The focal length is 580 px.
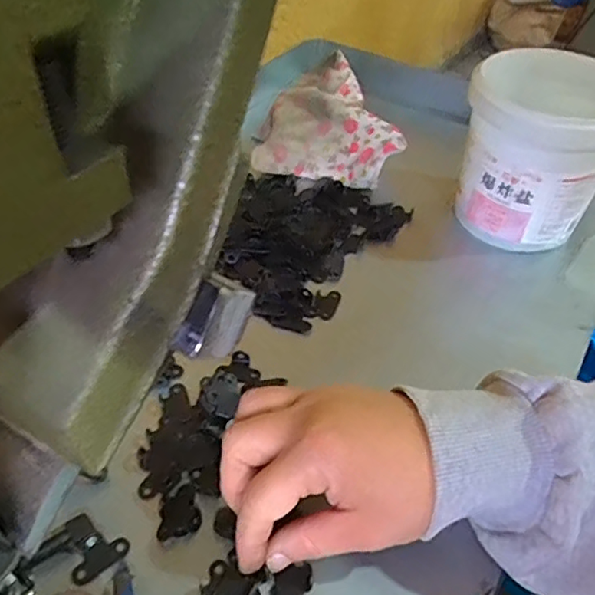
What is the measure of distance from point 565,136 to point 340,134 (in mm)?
200

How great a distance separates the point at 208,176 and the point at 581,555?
25.3 centimetres

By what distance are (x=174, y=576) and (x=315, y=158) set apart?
0.37m

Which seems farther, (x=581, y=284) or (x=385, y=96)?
(x=385, y=96)

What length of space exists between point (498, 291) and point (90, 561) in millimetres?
333

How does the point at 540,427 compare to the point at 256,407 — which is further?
the point at 256,407

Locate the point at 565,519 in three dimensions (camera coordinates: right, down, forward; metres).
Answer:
(0.115, 0.095, 0.247)

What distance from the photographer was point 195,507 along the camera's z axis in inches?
12.08

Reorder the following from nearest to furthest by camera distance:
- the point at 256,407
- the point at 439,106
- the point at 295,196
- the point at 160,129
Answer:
the point at 160,129, the point at 256,407, the point at 295,196, the point at 439,106

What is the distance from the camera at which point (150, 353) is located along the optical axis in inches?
5.82

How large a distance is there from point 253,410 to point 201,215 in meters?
0.17

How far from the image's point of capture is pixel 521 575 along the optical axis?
27.3 centimetres

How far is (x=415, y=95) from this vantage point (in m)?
0.66

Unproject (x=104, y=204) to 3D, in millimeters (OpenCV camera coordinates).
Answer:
(-37, -18, 111)

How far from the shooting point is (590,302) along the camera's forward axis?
43.3 cm

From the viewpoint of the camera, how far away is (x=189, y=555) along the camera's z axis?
0.962ft

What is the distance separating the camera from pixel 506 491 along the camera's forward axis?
252 millimetres

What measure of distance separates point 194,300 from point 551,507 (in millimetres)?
195

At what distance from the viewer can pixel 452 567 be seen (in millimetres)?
298

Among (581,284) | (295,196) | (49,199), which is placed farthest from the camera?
(295,196)

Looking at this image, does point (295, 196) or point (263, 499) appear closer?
point (263, 499)

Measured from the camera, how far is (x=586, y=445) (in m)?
0.25

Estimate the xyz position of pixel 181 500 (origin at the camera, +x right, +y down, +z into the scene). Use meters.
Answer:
(-0.062, 0.109, 0.309)
